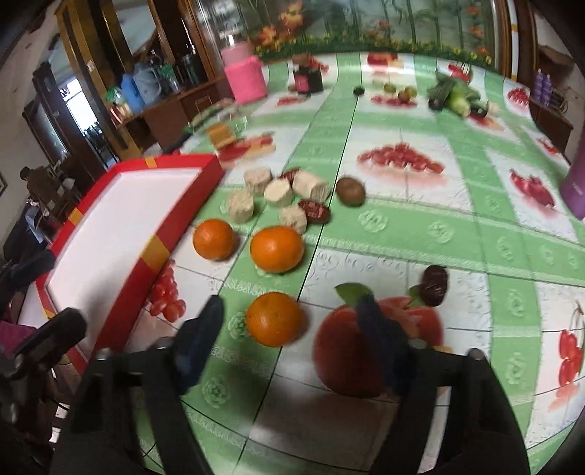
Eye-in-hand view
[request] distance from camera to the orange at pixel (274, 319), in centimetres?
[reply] 11.0
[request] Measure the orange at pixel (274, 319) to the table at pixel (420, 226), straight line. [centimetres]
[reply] 13.0
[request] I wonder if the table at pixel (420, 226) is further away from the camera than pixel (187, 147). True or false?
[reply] false
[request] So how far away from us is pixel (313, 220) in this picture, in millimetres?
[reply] 169
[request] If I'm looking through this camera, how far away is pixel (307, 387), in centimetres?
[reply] 10.7
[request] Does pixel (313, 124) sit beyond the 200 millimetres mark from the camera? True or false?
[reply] true
